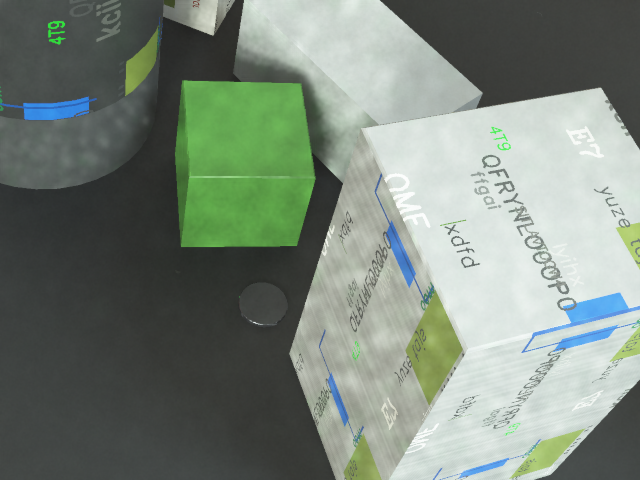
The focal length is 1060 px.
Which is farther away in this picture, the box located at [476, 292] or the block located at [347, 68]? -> The block.
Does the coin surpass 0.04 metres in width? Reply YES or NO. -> NO.
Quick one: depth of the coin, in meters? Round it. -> Around 0.38 metres.
